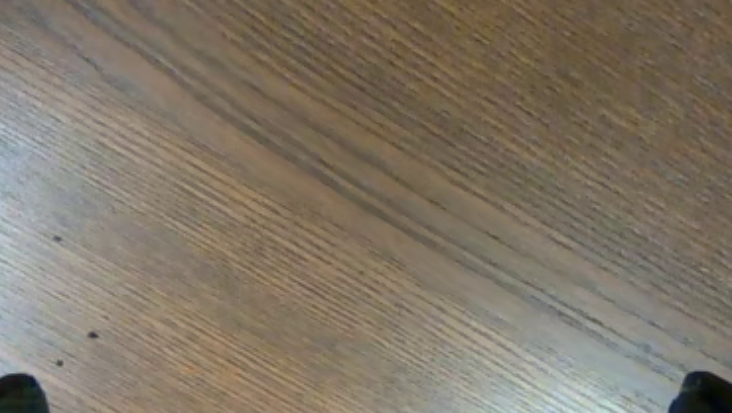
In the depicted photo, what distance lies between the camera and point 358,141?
0.576 feet

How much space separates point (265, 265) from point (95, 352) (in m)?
0.066

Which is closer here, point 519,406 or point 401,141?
point 401,141

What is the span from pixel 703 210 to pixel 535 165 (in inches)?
1.86

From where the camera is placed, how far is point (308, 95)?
0.173 meters

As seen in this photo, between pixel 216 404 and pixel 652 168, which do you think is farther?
pixel 216 404

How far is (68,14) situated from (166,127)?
4.0cm

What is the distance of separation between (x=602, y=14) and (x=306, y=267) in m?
0.106

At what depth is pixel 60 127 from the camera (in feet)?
0.598

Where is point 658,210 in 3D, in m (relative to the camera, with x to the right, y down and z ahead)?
(0.080, 0.001, 0.174)

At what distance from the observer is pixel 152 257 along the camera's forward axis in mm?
194

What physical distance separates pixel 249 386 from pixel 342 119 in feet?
0.300

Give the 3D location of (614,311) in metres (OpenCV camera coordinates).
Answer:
(0.071, 0.030, 0.185)

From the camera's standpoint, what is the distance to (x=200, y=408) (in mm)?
210

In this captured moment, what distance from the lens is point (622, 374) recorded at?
19.1cm

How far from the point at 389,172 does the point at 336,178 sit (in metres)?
0.015

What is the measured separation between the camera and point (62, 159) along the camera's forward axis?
18.6 centimetres

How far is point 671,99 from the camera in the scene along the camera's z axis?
164 millimetres

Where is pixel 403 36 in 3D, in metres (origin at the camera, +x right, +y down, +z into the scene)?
(0.010, -0.044, 0.165)

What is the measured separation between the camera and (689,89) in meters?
0.163

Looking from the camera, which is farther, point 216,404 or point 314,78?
point 216,404
